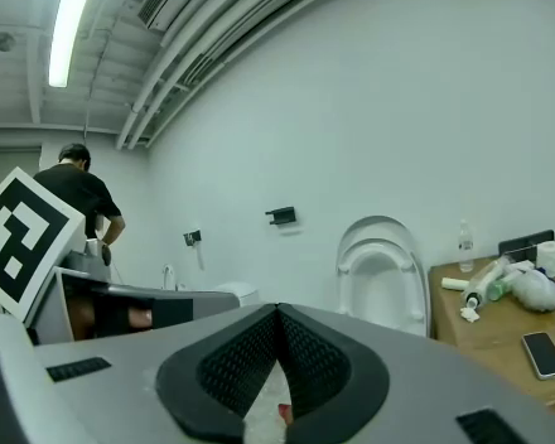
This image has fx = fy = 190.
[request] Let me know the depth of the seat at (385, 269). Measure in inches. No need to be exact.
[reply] 27 inches.
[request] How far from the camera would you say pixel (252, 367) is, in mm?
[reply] That's 83 millimetres.
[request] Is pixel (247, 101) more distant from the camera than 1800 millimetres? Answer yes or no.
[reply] no
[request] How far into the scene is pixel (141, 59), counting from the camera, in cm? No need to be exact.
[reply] Roughly 125 centimetres.
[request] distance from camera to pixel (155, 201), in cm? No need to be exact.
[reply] Roughly 240 centimetres from the viewpoint.
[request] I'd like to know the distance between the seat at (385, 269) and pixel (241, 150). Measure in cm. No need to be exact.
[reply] About 124 centimetres.
